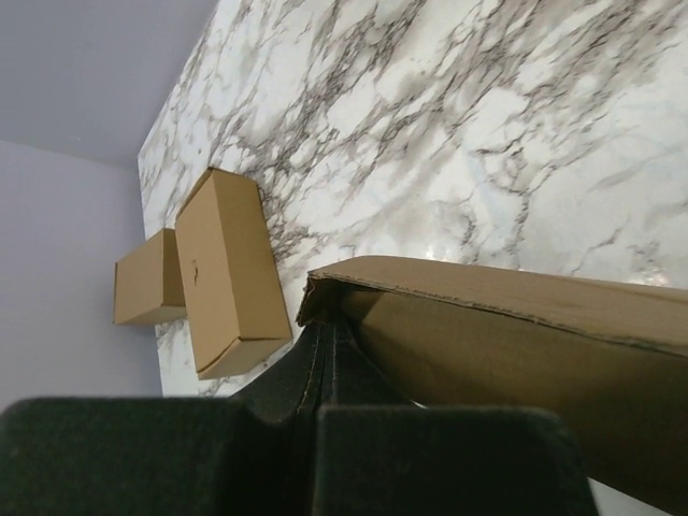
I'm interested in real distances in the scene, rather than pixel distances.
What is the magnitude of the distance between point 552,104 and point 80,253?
66.7 centimetres

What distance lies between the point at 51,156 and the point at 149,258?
13.75 inches

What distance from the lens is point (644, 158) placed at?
0.645 ft

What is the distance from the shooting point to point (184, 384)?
529 millimetres

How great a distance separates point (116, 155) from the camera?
0.753 meters

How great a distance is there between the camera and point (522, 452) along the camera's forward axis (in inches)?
1.21

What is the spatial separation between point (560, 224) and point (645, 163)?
46 millimetres

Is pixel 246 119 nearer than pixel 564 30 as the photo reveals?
No

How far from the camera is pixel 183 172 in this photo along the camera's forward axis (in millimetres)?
599

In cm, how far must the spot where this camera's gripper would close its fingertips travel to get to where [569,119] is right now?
17.4

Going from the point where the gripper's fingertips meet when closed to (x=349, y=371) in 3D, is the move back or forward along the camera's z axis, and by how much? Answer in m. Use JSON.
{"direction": "back", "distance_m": 0.061}

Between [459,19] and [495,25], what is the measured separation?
30 millimetres

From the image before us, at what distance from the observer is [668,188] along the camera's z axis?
0.620 ft

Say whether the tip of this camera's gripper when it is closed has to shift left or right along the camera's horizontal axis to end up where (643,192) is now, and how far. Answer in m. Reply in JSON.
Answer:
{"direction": "right", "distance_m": 0.146}

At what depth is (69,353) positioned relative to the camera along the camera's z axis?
559 mm

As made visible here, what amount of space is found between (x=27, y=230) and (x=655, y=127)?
0.737m

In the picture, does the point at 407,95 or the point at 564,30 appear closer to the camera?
the point at 564,30

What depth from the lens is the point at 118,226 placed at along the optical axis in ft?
2.313

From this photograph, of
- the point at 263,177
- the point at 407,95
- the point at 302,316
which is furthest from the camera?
the point at 263,177

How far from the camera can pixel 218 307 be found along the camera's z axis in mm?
371

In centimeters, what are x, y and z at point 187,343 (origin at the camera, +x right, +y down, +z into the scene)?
(-20.2, 10.2, 53.2)

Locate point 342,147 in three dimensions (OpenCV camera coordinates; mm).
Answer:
(-4, -97, 354)

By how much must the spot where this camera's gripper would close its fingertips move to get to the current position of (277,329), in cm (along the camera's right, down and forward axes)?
(-5.4, 3.9, 21.7)

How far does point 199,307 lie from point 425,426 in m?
0.398

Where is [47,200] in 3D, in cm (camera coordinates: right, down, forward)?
(-46.7, -9.8, 65.0)

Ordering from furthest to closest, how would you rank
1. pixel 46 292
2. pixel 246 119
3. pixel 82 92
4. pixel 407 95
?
1. pixel 82 92
2. pixel 46 292
3. pixel 246 119
4. pixel 407 95

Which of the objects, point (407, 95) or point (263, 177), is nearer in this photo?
point (407, 95)
